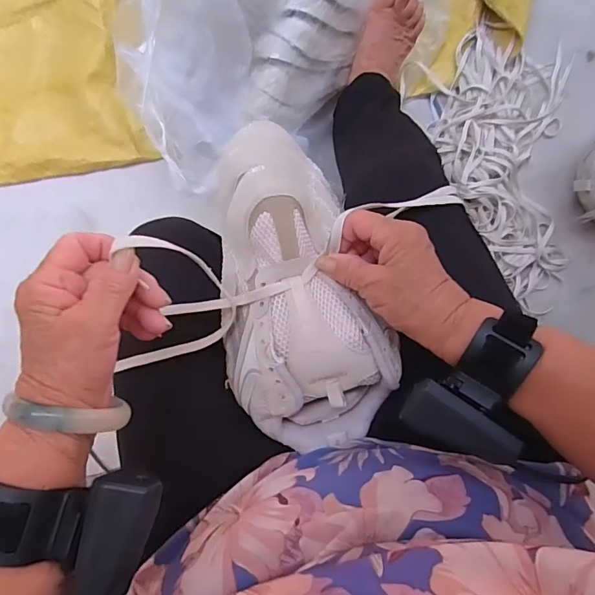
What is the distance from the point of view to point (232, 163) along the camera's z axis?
0.372 metres

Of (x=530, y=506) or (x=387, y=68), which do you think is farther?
(x=387, y=68)

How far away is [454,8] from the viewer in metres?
0.750

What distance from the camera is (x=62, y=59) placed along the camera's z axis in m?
0.784

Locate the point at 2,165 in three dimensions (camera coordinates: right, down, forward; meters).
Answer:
(-0.519, -0.233, 0.795)

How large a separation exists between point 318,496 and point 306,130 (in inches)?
22.21

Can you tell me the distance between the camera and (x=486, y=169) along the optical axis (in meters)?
0.701

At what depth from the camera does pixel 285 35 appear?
0.610 m

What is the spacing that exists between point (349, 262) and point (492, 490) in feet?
0.579

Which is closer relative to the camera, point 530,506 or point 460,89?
point 530,506

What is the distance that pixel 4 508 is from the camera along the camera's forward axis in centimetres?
22.3

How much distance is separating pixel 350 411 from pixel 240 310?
0.405 feet

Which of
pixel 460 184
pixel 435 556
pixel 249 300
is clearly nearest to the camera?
pixel 435 556

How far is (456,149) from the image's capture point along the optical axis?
693 millimetres

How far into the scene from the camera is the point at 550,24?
2.441ft

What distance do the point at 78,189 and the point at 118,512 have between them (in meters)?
0.692

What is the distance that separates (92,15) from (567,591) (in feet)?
3.130

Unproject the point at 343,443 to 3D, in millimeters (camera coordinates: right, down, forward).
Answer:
(36, 115, 354)

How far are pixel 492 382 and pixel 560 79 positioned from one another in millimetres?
720

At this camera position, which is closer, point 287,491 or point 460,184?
point 287,491

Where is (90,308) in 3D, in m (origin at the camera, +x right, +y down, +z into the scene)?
(-0.115, 0.006, 0.249)

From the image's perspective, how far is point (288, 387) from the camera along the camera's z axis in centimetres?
33.0

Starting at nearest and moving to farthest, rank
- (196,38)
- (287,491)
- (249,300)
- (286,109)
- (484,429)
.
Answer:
(484,429) < (287,491) < (249,300) < (196,38) < (286,109)
